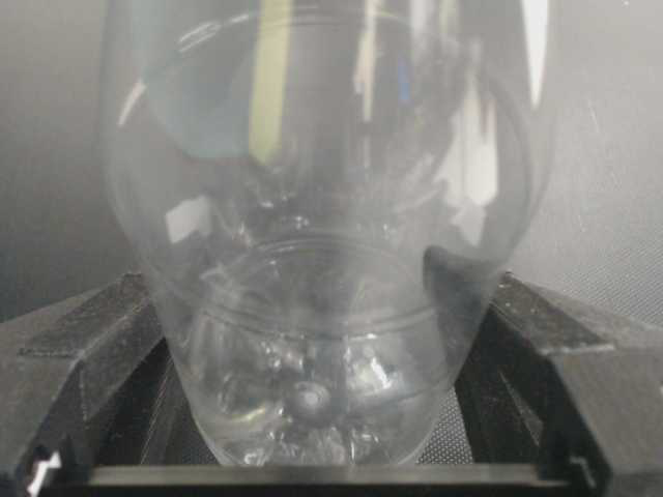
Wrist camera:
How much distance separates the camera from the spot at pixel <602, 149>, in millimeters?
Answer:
214 millimeters
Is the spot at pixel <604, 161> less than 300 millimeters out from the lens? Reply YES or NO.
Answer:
YES
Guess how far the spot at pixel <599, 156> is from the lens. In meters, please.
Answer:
0.212 meters
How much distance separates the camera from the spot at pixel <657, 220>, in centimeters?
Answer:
19.9 centimeters
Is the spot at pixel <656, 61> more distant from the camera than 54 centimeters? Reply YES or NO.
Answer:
NO
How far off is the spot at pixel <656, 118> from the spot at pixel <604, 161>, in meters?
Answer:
0.026 meters
